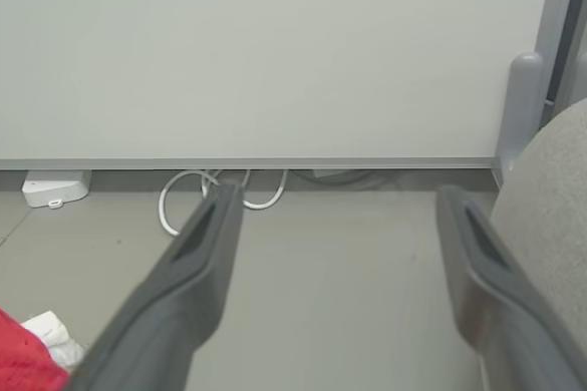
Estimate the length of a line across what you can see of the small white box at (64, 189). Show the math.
True span ≈ 10.1 cm
Opposite edges: (22, 189), (88, 189)
Span in pixels = 88 − 22 = 66 px
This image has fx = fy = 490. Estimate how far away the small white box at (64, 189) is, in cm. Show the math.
Distance from the camera = focal length × true span ÷ span in pixels = 490 × 10.1 ÷ 66 = 75.0 cm
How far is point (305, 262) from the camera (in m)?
0.67
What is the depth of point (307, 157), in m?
0.72
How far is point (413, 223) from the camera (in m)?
0.72
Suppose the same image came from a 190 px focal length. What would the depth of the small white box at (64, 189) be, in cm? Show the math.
Distance from the camera = focal length × true span ÷ span in pixels = 190 × 10.1 ÷ 66 = 29.1 cm
